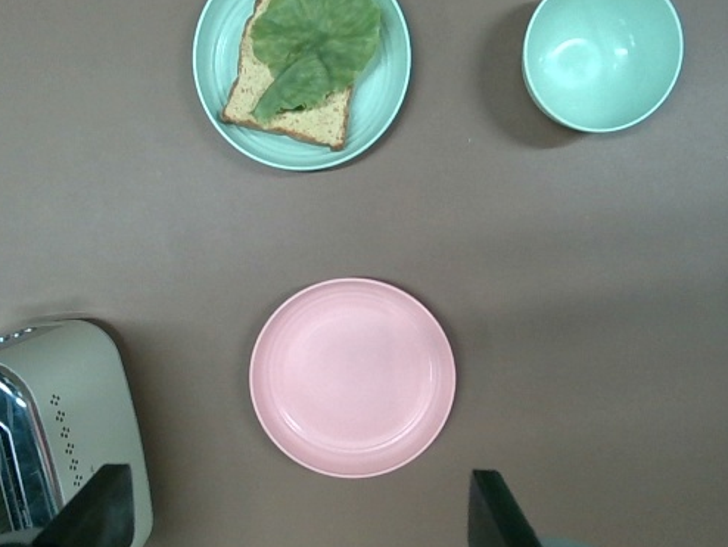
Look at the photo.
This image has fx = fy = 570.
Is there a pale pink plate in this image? Yes
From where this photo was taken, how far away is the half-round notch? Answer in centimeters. This image doesn't seem to have a half-round notch in it.
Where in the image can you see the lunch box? I don't see the lunch box anywhere in the frame.
